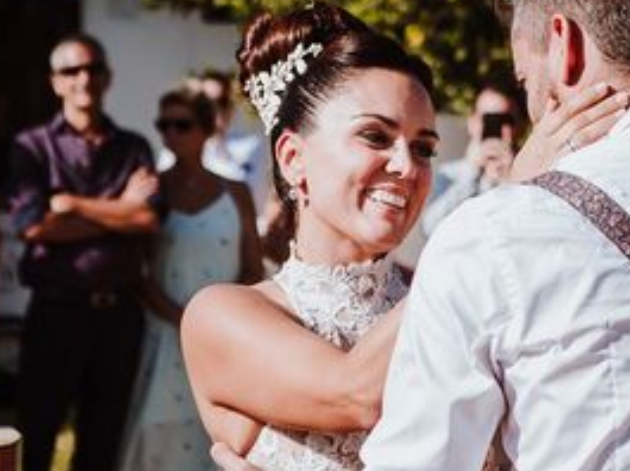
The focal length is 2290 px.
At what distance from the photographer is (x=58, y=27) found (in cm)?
1937

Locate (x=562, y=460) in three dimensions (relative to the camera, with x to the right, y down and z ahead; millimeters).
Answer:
(276, 250, 2549)

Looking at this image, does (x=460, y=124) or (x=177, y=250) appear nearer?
(x=177, y=250)

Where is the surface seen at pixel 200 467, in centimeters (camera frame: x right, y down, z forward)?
(-47, 96, 948)

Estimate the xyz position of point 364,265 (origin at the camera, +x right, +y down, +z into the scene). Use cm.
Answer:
(8, 5, 356)

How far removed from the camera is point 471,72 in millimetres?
13204

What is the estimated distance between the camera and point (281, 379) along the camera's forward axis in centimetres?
318

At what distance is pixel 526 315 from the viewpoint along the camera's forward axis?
99.2 inches

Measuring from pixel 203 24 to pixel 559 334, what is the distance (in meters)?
17.2

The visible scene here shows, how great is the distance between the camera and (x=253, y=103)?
3882 millimetres

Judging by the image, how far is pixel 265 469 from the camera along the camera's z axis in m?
3.36

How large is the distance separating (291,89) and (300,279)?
329 mm

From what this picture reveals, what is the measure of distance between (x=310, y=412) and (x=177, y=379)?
6.34 meters

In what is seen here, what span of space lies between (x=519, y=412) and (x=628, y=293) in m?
0.19

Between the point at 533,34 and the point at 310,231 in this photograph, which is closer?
the point at 533,34

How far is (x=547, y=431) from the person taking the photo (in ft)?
8.39

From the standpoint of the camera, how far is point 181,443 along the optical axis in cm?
946

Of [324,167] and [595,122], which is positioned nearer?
[595,122]

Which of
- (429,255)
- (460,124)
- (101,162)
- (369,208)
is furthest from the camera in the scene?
(460,124)

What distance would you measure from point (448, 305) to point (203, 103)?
708 cm

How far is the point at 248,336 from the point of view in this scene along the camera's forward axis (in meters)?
3.25

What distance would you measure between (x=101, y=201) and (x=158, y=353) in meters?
0.85

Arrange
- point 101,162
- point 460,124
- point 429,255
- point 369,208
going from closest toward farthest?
point 429,255
point 369,208
point 101,162
point 460,124
